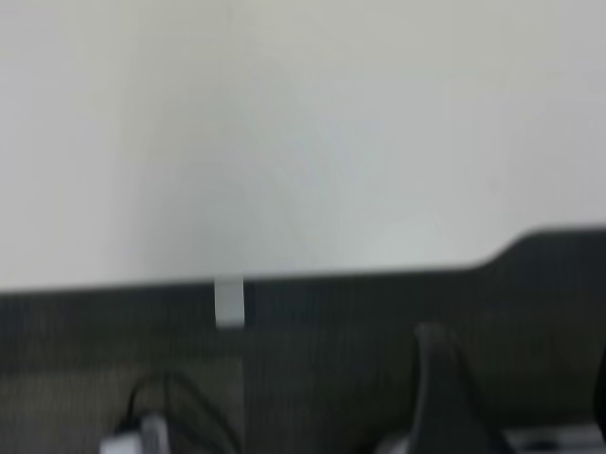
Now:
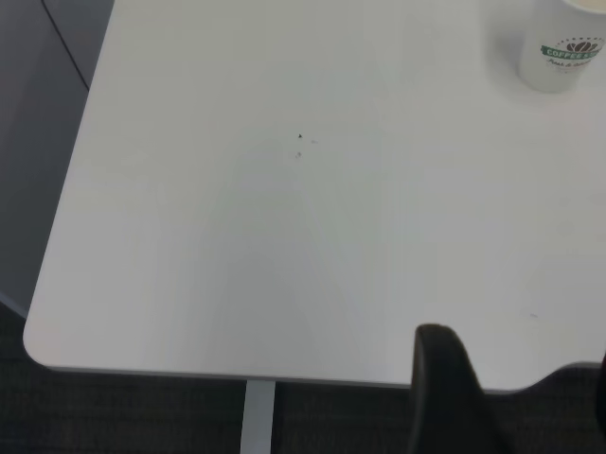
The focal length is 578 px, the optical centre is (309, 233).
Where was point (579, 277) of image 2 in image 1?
[537, 140]
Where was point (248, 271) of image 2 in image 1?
[188, 168]
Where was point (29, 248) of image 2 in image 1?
out of view
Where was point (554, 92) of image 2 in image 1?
out of view
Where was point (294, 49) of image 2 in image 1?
out of view
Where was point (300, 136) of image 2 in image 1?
[227, 0]
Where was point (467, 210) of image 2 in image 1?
[420, 75]
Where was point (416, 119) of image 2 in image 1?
out of view
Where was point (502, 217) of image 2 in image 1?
[458, 79]
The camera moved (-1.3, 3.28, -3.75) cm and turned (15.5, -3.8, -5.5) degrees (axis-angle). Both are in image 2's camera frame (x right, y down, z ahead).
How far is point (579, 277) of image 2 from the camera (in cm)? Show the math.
Match in image 1: (537, 140)
Lens distortion: small
Without the rotation = (537, 140) rotated by (-15.5, 3.8, 5.5) degrees = (583, 322)
Shift in y = 322 - 277 = 45 px
Pixels from centre = 322 - 233 = 89 px
Depth = (focal length × move down - pixels from centre × move ahead) / shift = (578 × 3.28 - 89 × (-3.75)) / 45 = (1895.84 - (-333.75)) / 45 = 2229.59 / 45 = 49.5 cm
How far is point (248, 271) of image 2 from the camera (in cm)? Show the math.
Match in image 1: (188, 168)
Lens distortion: small
Without the rotation = (188, 168) rotated by (-15.5, 3.8, 5.5) degrees = (226, 316)
Shift in y = 316 - 271 = 45 px
Pixels from centre = 316 - 233 = 83 px
Depth = (focal length × move down - pixels from centre × move ahead) / shift = (578 × 3.28 - 83 × (-3.75)) / 45 = (1895.84 - (-311.25)) / 45 = 2207.09 / 45 = 49.0 cm
